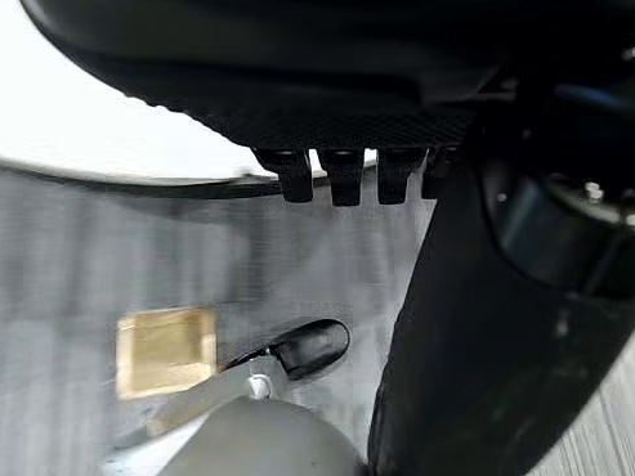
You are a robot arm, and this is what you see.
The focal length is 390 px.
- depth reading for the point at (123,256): 66.7 centimeters
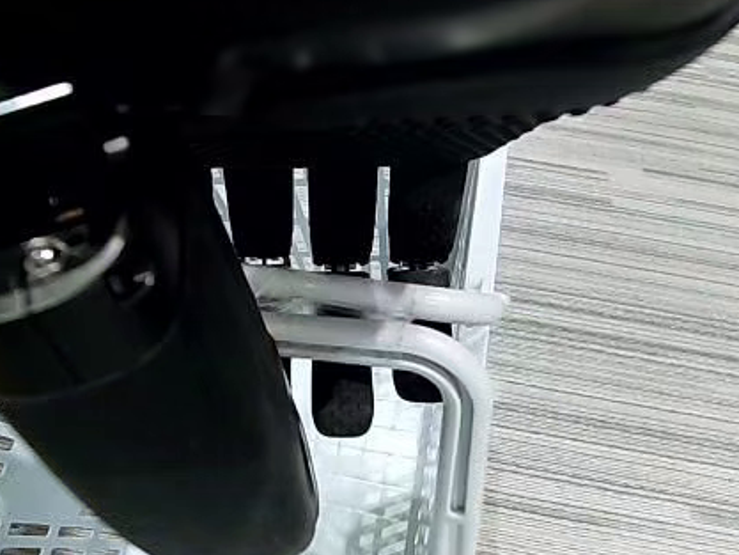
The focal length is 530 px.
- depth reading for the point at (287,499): 9.1 centimeters
